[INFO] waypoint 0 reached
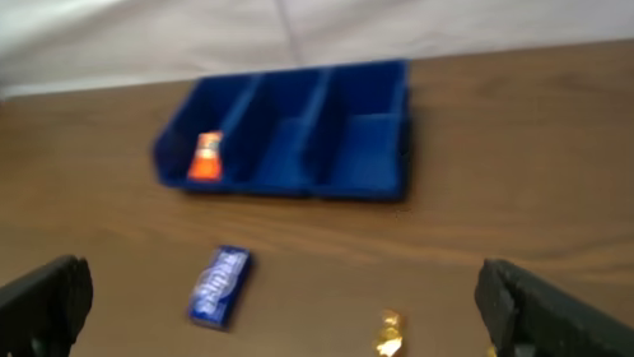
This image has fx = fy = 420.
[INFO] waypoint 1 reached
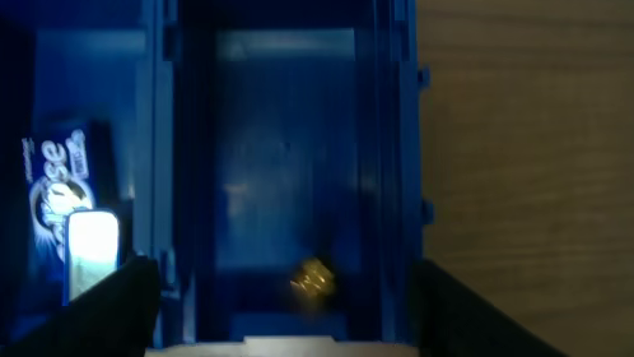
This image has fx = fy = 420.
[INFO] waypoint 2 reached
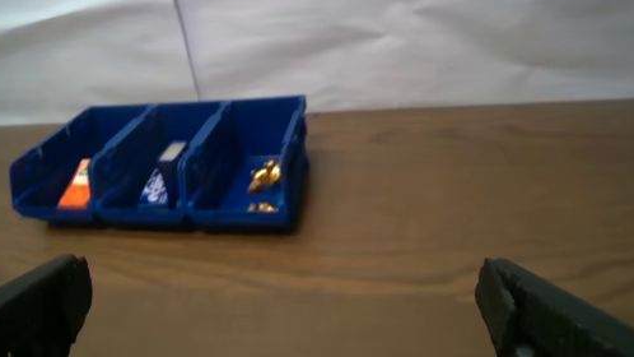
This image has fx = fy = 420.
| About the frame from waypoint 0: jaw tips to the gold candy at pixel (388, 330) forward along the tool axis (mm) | 147 |
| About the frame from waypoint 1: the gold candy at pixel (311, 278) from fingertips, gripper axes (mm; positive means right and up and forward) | (10, -95, 81) |
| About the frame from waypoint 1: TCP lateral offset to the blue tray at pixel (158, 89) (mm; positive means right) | -51 |
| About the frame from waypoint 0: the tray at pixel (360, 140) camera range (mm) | 520 |
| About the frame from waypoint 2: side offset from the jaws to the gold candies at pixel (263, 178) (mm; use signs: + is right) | -34 |
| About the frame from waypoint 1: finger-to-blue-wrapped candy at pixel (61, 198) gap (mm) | 154 |
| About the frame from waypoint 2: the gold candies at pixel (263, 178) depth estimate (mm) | 468 |
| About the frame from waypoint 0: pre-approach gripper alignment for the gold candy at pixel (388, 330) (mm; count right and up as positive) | (78, -226) |
